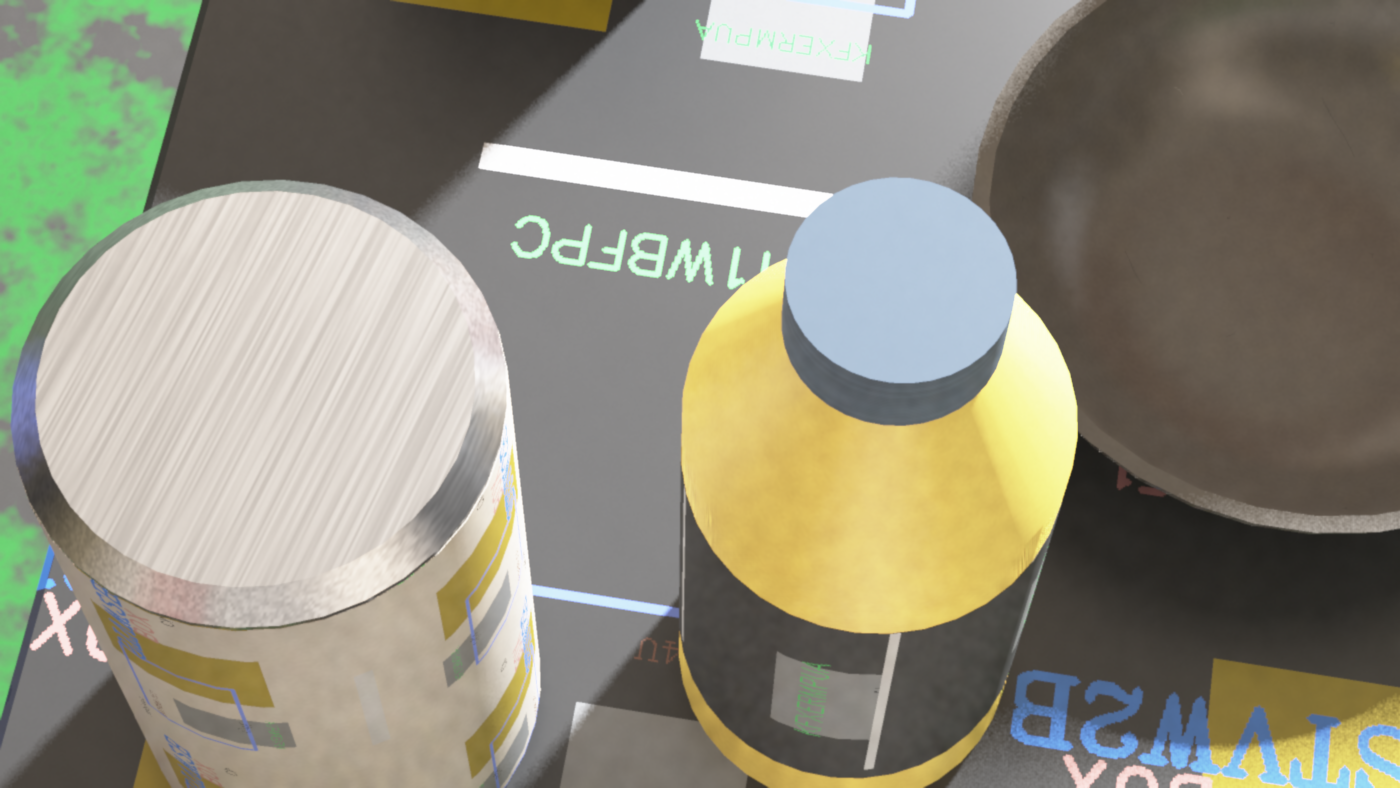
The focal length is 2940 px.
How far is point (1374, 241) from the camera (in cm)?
53.4
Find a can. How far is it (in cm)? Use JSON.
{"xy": [288, 492], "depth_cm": 38.2}
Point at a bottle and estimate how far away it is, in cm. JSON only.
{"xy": [867, 493], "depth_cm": 39.5}
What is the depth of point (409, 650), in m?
0.403
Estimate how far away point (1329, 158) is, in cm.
54.1
